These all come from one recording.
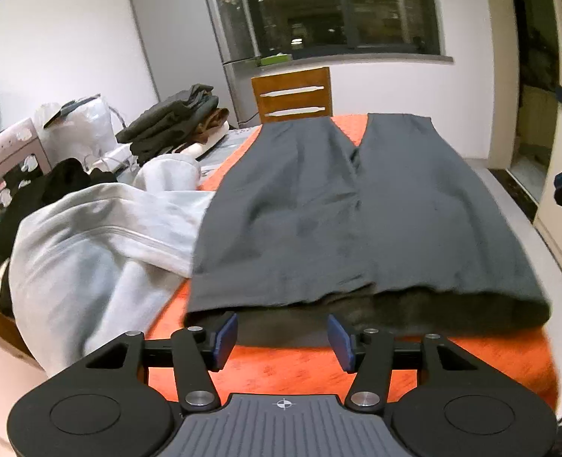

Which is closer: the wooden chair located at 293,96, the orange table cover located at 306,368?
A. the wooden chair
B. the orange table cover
B.
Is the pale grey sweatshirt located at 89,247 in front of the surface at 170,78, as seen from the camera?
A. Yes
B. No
A.
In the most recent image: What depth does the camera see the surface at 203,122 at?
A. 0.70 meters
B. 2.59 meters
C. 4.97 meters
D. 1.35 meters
A.
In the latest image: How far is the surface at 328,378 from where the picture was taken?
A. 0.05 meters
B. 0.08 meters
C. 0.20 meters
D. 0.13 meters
C.
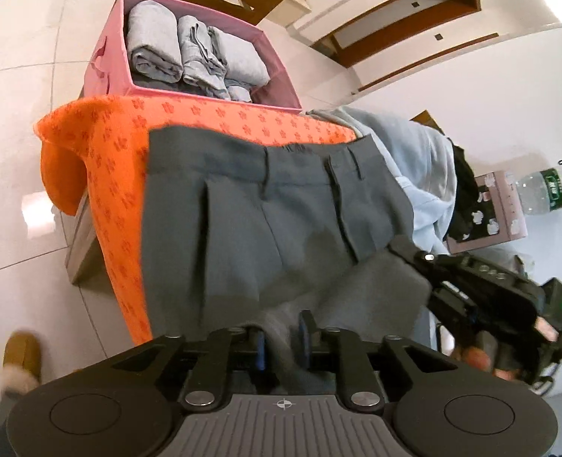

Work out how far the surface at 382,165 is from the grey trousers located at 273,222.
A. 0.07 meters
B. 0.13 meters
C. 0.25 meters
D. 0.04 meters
C.
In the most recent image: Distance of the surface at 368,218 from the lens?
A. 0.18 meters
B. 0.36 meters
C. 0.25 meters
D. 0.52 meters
B.
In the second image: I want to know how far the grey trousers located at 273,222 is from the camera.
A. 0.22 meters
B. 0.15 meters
A.
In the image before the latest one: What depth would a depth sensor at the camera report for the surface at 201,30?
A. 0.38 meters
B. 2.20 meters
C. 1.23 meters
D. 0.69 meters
C.
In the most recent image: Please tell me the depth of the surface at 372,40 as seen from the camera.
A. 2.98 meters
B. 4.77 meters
A.
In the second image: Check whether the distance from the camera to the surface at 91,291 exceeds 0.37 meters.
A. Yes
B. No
A.
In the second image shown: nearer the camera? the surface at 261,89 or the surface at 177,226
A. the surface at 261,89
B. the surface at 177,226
B.
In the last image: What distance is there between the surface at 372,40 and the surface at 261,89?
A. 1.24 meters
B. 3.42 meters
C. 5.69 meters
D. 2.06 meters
B.
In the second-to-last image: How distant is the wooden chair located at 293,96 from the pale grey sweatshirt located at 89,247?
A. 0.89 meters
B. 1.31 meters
B.
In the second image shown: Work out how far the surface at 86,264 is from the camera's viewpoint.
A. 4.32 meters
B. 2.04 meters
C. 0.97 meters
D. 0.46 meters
D.
